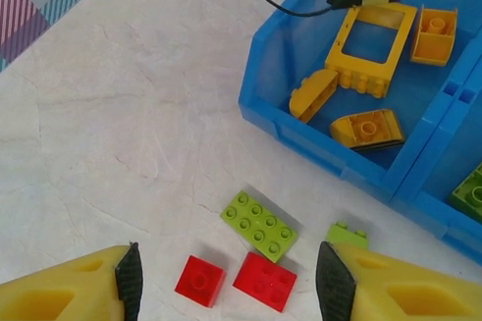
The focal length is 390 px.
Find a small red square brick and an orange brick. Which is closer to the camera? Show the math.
Small red square brick: pixel (200, 280), depth ≈ 32.0 cm
Orange brick: pixel (433, 36), depth ≈ 36.4 cm
Compare the depths: 32.0 < 36.4
Answer: small red square brick
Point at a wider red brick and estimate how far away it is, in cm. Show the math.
Position in the image: (265, 280)
Opposite edges: (241, 268), (289, 294)
Size in pixels = √((289 − 241)² + (294 − 268)²) = 55 px
Real size ≈ 4.4 cm
Depth = focal length × real size / size in pixels = 390 × 4.4 / 55 = 31.2 cm
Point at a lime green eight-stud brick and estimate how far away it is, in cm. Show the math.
Position in the image: (258, 224)
Opposite edges: (230, 203), (288, 250)
Size in pixels = √((288 − 230)² + (250 − 203)²) = 75 px
Real size ≈ 6.4 cm
Depth = focal length × real size / size in pixels = 390 × 6.4 / 75 = 33.3 cm
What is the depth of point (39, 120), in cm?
46.0
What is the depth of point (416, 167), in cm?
27.0
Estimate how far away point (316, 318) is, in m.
0.309
